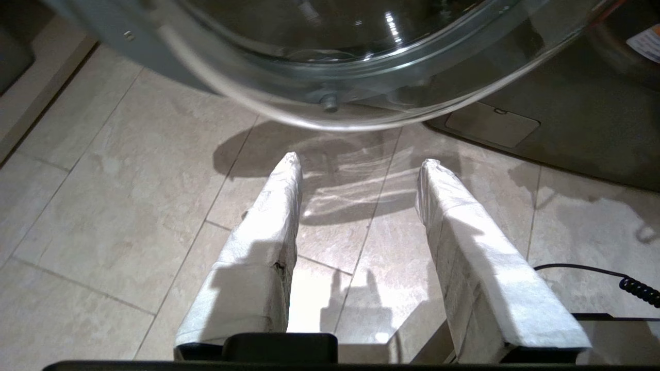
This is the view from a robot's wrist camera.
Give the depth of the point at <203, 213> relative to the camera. Somewhere near 75.6 cm.
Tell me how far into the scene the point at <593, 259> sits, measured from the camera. Its depth is about 71.4 cm.
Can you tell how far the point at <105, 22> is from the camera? Depth: 30.5 cm.
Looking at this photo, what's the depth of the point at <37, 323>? 68.4 cm.
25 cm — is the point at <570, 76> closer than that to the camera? nope
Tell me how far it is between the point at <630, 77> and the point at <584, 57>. Straight line: 7.5 cm.
